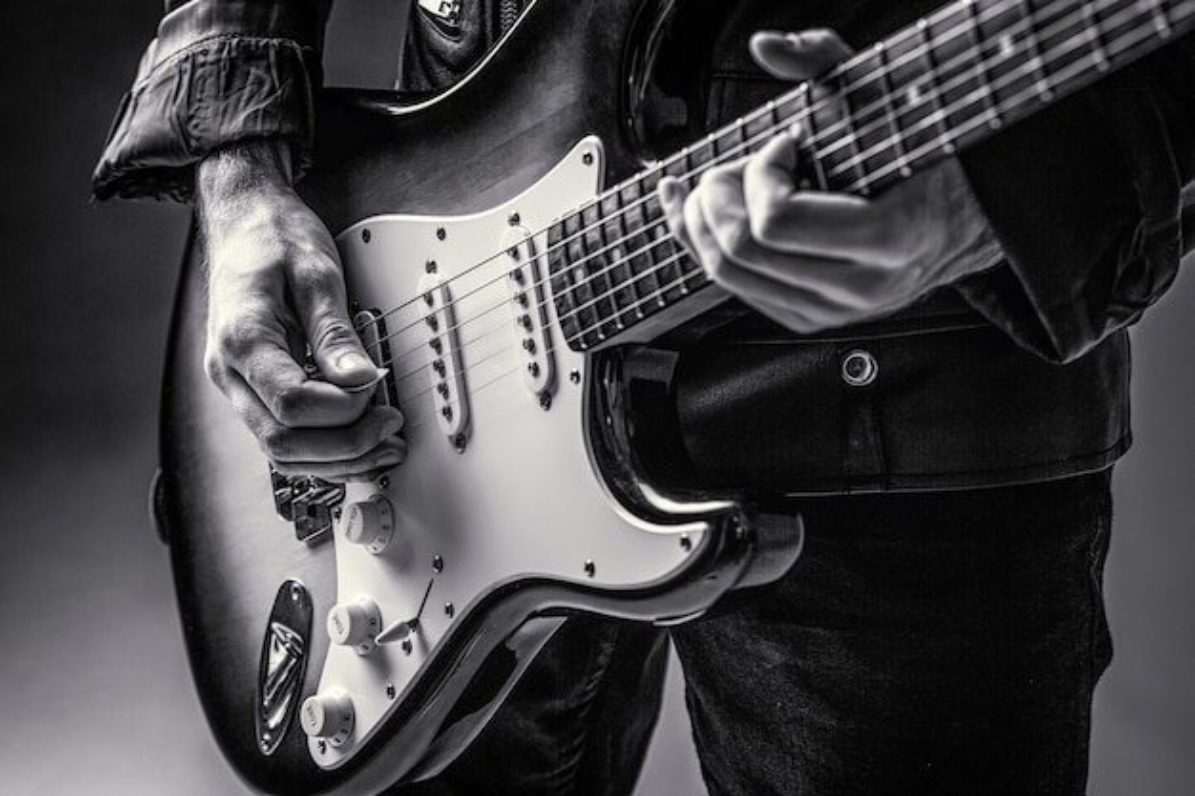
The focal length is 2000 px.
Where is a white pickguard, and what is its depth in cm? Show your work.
Position in the image: (499, 460)
Opposite edges: (338, 764), (585, 140)
Apparent span = √((585 - 338)² + (764 - 140)²) = 671 px
Actual span ≈ 30.3 cm
Distance = focal length · actual span / apparent span = 2000 · 30.3 / 671 = 90.3 cm
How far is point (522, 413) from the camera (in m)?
0.88
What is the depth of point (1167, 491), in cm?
128.0
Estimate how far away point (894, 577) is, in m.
0.87
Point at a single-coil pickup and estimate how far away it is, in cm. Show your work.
Position in the image: (527, 310)
Opposite edges: (516, 228), (539, 394)
Apparent span = √((539 - 516)² + (394 - 228)²) = 168 px
Actual span ≈ 7.3 cm
Distance = focal length · actual span / apparent span = 2000 · 7.3 / 168 = 86.9 cm
